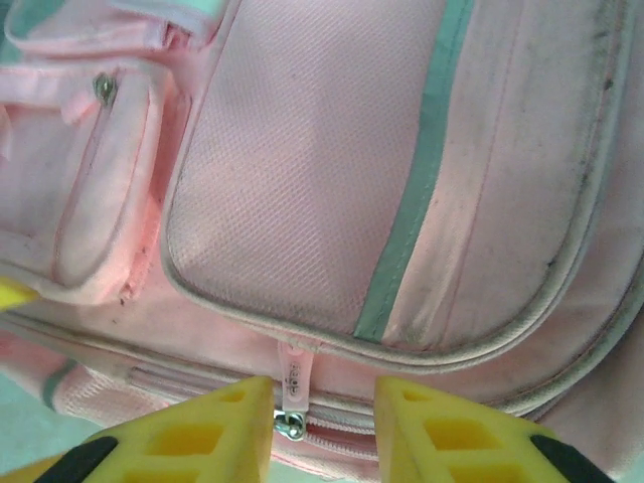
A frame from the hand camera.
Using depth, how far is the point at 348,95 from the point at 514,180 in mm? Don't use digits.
sixty-seven millimetres
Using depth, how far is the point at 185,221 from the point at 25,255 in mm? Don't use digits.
ninety-two millimetres
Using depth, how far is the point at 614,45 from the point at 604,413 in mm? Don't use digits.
one hundred fourteen millimetres
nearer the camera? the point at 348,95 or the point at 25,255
the point at 348,95
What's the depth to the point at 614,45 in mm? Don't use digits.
one hundred twenty-two millimetres
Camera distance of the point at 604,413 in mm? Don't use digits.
one hundred twenty-one millimetres
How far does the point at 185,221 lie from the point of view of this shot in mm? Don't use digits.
one hundred fifty-four millimetres
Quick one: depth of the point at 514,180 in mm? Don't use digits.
one hundred twenty-eight millimetres
